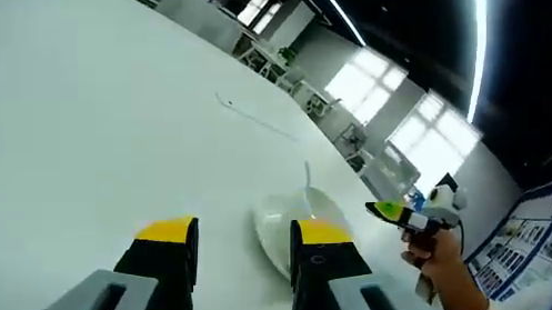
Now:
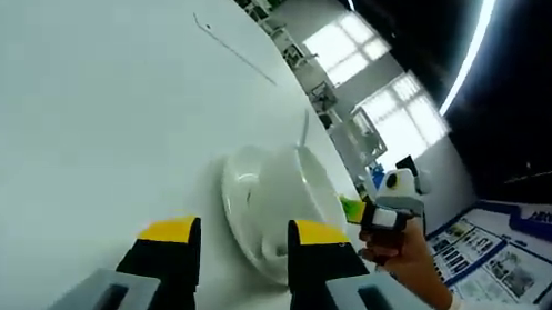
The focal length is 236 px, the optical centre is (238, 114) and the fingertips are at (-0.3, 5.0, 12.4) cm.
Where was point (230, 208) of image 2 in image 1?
[265, 246]
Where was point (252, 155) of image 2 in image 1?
[275, 201]
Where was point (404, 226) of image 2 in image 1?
[436, 231]
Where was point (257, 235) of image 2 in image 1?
[287, 259]
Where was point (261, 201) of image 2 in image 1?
[286, 235]
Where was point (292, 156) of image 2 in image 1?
[302, 196]
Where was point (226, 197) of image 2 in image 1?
[262, 239]
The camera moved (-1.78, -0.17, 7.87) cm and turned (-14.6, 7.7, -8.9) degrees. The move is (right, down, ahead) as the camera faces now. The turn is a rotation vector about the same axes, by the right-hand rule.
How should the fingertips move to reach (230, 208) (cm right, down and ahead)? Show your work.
Same point in image 1: (265, 246)
Lens distortion: too large to triangulate
Estimated depth ≈ 17.0 cm
Right of the camera ≈ -0.6 cm
Down from the camera ≈ 7.2 cm
Offset = (right, down, depth) - fingertips = (-0.6, 7.2, 17.0) - (-0.3, 5.0, 12.4) = (-0.3, 2.2, 4.6) cm
Between the fingers? no
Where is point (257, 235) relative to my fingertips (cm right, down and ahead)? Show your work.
Same point in image 1: (287, 259)
Lens distortion: too large to triangulate
Estimated depth ≈ 17.3 cm
Right of the camera ≈ 1.5 cm
Down from the camera ≈ 9.8 cm
Offset = (right, down, depth) - fingertips = (1.5, 9.8, 17.3) - (-0.3, 5.0, 12.4) = (1.8, 4.8, 4.9) cm
Between the fingers? no
